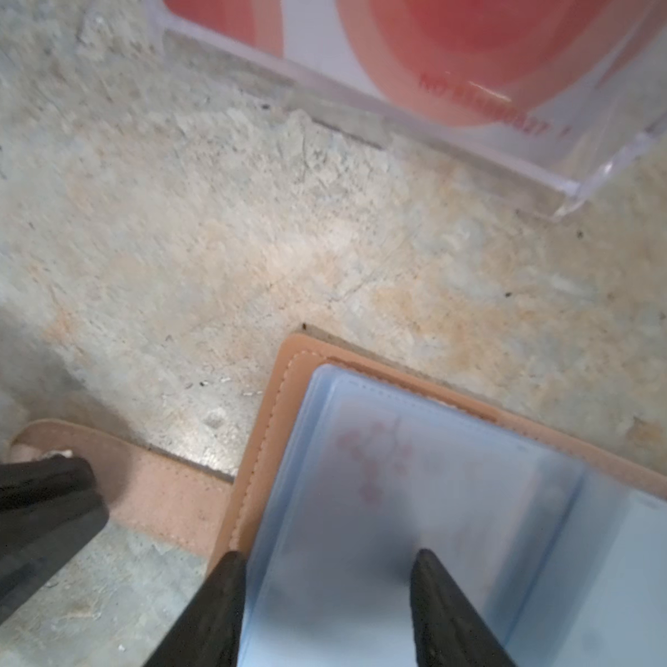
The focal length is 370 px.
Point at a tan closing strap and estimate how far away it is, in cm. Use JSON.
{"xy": [164, 484], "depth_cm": 10.3}
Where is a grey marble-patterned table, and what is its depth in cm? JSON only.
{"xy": [212, 259], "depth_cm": 9.7}
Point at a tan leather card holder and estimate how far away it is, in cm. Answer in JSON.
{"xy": [262, 416], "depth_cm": 10.0}
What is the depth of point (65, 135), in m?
0.094
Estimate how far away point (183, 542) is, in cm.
10.5
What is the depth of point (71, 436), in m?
0.103
